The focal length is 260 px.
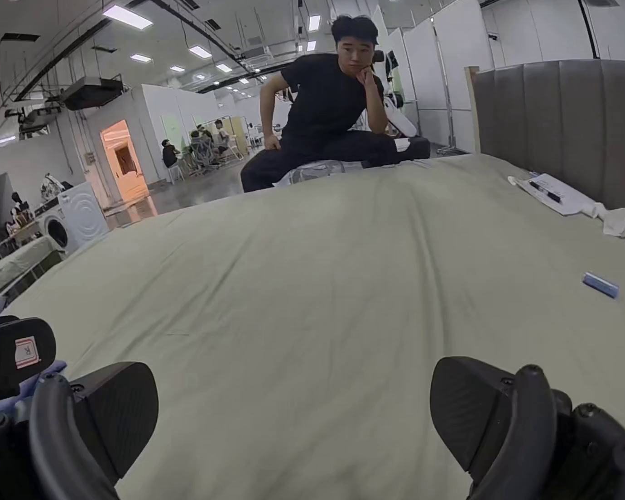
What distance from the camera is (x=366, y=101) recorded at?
1072 mm

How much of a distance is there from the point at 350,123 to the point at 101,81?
6924mm

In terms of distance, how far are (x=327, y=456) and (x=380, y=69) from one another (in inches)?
100.42

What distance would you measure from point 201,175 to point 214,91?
2.799 metres

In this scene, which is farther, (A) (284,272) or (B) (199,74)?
(B) (199,74)

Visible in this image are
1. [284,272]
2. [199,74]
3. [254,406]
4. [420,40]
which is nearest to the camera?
[254,406]

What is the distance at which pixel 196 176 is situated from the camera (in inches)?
230.99

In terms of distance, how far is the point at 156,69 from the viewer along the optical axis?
205.27 inches

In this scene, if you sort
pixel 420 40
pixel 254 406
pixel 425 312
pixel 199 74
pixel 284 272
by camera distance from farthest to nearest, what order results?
pixel 199 74 > pixel 420 40 > pixel 284 272 > pixel 425 312 > pixel 254 406

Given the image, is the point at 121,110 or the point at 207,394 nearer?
the point at 207,394

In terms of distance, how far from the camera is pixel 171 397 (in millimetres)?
228

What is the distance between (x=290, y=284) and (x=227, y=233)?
0.330 metres

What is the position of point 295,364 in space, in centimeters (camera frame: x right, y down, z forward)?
(-1.6, 12.2, 25.7)

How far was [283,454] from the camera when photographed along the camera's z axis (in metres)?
0.170

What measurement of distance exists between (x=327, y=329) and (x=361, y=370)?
7.2 cm

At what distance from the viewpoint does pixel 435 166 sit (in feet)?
2.703

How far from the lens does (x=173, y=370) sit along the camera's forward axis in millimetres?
264

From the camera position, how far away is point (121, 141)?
17.548 ft

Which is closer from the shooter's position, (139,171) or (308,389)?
(308,389)

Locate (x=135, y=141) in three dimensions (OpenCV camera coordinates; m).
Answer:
(-4.688, -2.905, 5.380)

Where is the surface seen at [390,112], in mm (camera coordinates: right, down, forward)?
(775, -1318, 2207)

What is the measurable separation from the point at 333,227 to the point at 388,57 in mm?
2286

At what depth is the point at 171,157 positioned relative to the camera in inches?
219.15
